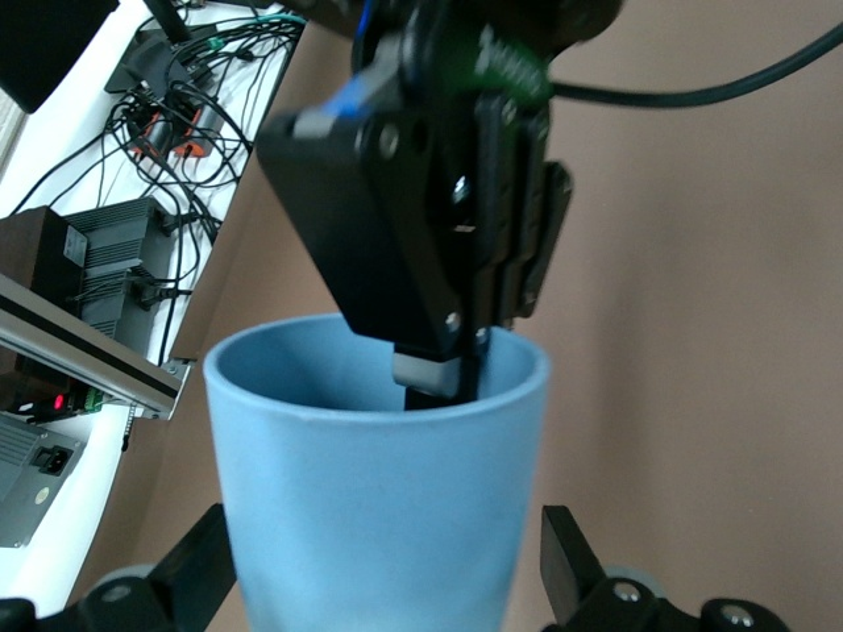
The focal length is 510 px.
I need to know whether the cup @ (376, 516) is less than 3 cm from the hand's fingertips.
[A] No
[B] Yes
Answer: A
